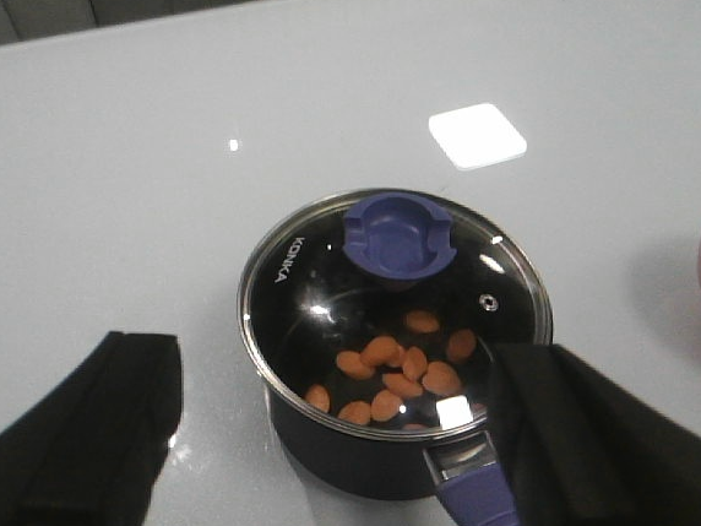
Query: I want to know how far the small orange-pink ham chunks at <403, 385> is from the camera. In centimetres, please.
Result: approx. 38.9 cm
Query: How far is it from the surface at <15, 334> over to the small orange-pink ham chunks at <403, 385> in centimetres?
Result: approx. 27.4 cm
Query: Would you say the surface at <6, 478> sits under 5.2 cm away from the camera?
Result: no
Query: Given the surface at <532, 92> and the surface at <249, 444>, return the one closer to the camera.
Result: the surface at <249, 444>
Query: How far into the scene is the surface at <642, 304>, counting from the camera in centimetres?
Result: approx. 44.8 cm
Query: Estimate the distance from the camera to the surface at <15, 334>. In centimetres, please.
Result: approx. 42.6 cm
